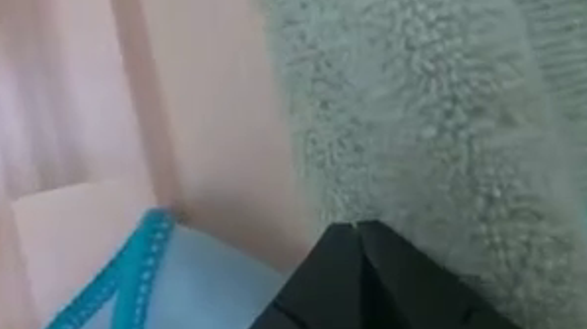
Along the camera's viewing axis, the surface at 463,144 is 11.3cm out.
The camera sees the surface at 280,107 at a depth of 12.9cm.
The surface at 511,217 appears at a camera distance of 11.2cm.
